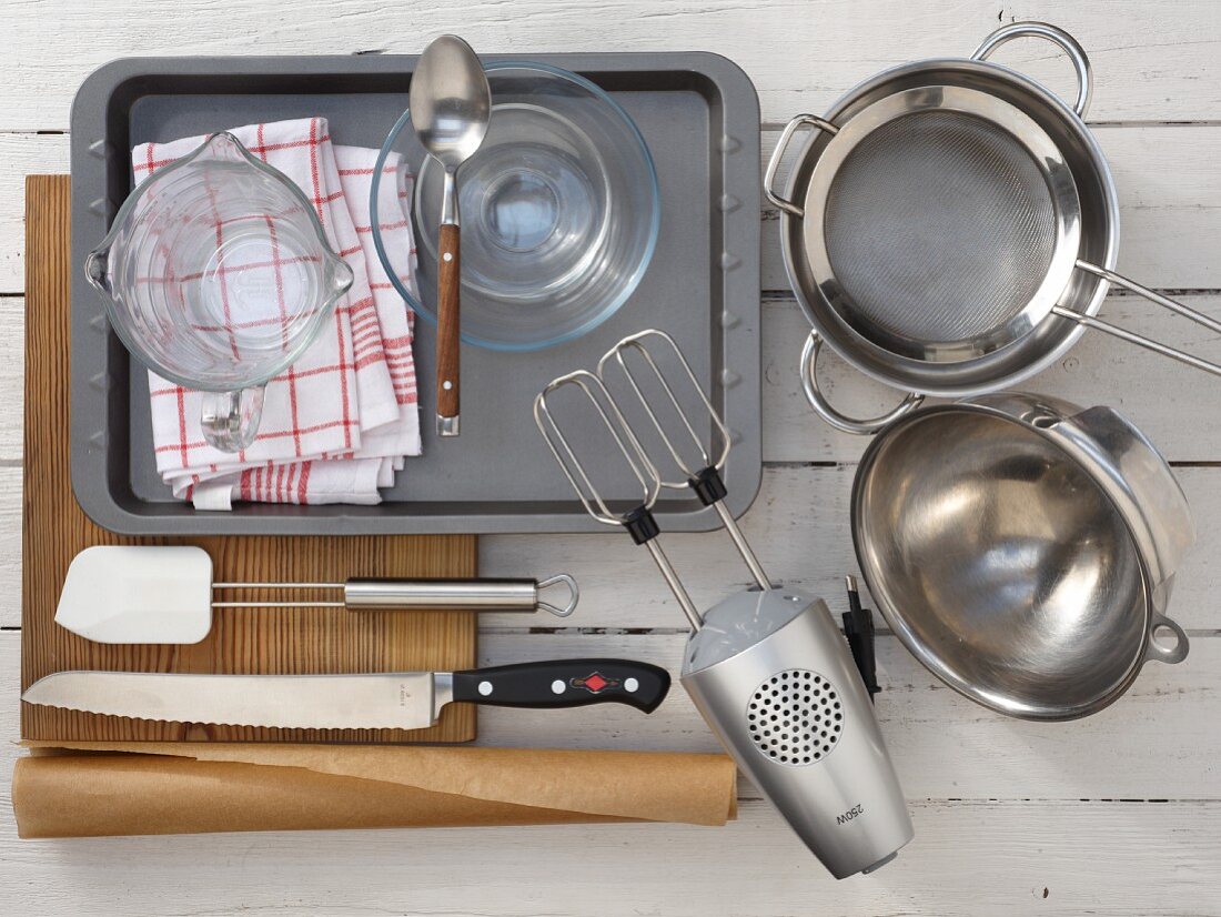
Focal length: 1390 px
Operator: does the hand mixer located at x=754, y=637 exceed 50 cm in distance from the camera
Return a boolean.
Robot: True
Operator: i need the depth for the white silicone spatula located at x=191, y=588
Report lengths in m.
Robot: About 0.746 m
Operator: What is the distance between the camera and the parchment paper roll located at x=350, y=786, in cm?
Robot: About 74.6 cm
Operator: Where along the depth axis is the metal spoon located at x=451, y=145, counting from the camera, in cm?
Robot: About 72.0 cm
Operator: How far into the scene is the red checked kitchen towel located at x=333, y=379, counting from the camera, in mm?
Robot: About 729 mm
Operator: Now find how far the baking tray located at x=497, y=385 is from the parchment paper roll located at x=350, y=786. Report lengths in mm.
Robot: About 229 mm
